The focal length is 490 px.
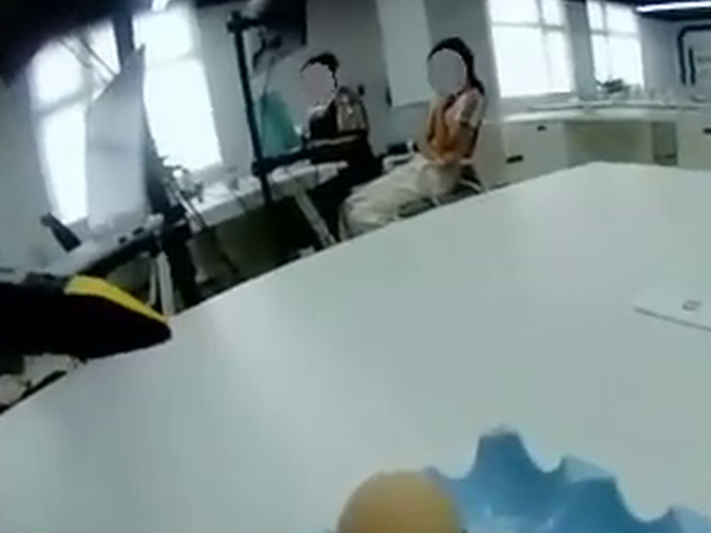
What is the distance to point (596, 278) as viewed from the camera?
0.381m

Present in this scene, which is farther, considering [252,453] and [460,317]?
[460,317]

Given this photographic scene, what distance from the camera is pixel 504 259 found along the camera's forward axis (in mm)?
478

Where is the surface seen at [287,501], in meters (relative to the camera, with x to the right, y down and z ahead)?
(-0.040, 0.116, 0.226)

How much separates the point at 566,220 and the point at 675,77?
7151 millimetres

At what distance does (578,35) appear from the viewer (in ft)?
17.977

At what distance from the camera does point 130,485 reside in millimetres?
277

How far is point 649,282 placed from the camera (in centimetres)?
34.6

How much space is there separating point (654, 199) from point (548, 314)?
0.396 meters

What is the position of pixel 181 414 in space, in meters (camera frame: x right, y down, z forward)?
(-0.140, 0.105, 0.347)

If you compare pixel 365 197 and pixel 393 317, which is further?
pixel 365 197

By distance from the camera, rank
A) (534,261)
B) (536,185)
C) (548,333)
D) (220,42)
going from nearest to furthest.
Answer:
(548,333)
(534,261)
(536,185)
(220,42)

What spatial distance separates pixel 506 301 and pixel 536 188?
0.468 metres

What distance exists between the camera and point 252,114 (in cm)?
178.0

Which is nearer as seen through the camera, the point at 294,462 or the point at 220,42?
the point at 294,462

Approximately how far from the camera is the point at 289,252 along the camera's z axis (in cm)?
222.5

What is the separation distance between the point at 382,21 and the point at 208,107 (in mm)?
1789

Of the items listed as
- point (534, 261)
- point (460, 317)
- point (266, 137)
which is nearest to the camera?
point (460, 317)

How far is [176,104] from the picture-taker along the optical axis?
160.55 inches

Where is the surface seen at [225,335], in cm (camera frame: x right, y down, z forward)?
(-13.4, 6.4, 47.7)

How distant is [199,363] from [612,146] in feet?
10.724

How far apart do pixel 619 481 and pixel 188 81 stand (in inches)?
183.10

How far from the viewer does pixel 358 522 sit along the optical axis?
0.138 metres
